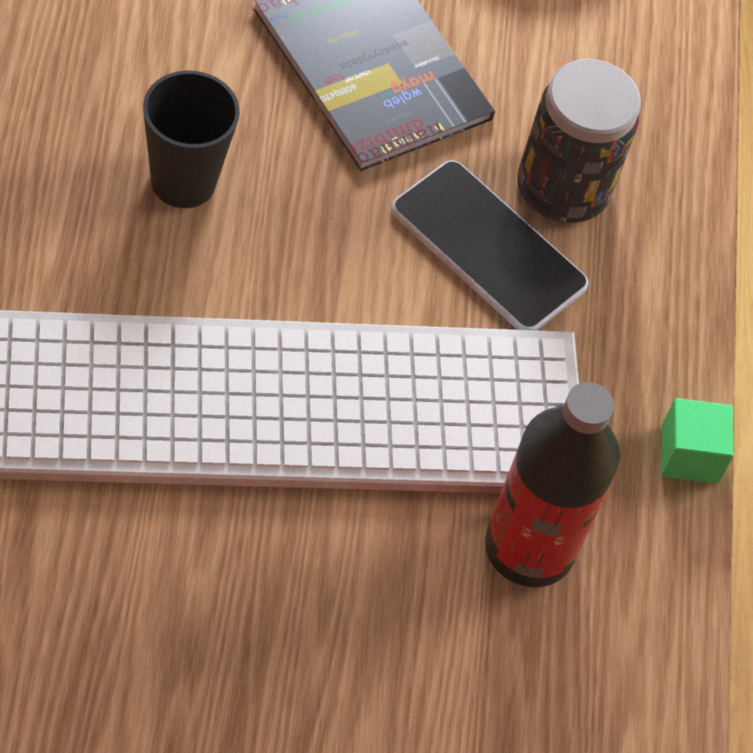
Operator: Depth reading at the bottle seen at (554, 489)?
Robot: That's 1.5 m.
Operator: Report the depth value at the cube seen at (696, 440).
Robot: 1.6 m.
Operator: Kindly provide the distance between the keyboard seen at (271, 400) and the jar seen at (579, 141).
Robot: About 0.3 m, straight-line.
